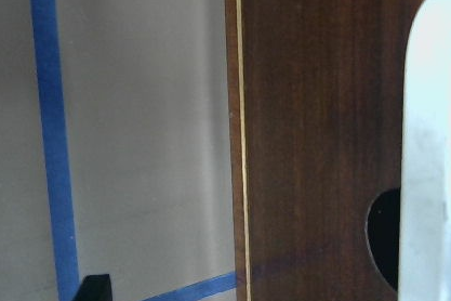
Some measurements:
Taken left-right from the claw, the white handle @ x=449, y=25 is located 4 centimeters to the right.
